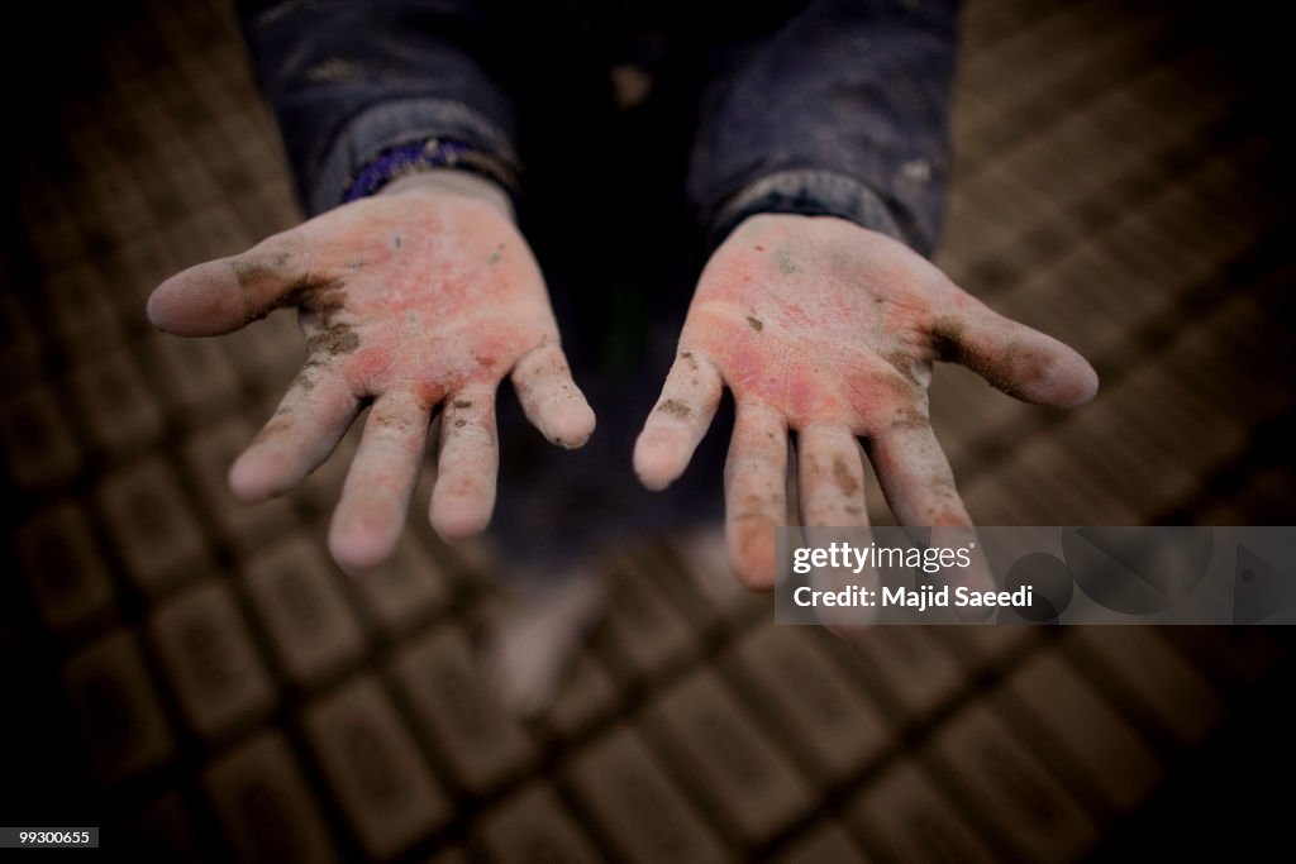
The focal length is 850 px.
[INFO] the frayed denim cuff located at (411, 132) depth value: 35 centimeters
